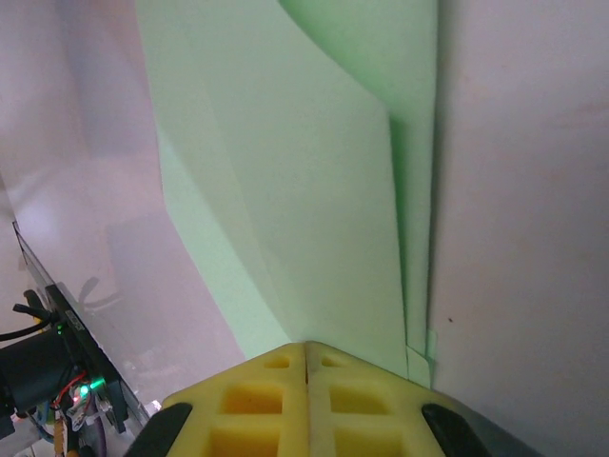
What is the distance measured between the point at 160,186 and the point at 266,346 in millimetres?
68

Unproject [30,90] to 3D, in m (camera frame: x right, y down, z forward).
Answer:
(-0.174, -0.088, 0.236)

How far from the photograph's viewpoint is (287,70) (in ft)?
0.23

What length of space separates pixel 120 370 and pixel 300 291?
10.41 inches

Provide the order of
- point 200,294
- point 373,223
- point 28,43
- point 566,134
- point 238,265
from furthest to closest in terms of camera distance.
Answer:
1. point 28,43
2. point 200,294
3. point 238,265
4. point 373,223
5. point 566,134

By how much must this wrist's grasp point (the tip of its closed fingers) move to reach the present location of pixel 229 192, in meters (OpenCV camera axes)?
(-0.021, -0.043, 0.005)

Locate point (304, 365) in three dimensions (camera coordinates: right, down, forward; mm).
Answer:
(0, 28, 78)

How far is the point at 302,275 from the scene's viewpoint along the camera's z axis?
8.6cm

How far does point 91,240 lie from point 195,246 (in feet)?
0.48

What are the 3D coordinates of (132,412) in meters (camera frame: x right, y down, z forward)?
(-0.143, 0.155, 0.311)

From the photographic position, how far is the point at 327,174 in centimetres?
7.1

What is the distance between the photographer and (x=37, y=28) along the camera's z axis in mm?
186

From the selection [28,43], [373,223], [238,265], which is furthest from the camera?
[28,43]

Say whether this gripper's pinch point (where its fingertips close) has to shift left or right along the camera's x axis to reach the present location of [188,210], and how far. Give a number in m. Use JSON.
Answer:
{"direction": "left", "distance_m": 0.038}

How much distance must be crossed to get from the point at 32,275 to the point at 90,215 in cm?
44.9

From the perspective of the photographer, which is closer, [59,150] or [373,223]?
[373,223]

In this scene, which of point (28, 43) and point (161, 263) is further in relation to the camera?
point (28, 43)

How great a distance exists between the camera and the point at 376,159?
0.204 feet

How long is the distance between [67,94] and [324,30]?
173 millimetres

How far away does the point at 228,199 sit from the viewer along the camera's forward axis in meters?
0.10

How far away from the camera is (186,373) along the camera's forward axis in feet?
0.57

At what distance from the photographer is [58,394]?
13.82 inches

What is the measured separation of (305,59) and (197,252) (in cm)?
8.0

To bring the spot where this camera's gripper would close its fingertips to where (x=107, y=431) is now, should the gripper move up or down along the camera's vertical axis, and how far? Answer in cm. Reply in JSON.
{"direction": "down", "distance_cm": 19.4}

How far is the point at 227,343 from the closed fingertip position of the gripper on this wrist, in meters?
0.05

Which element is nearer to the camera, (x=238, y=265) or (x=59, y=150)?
(x=238, y=265)

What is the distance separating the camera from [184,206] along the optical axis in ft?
0.40
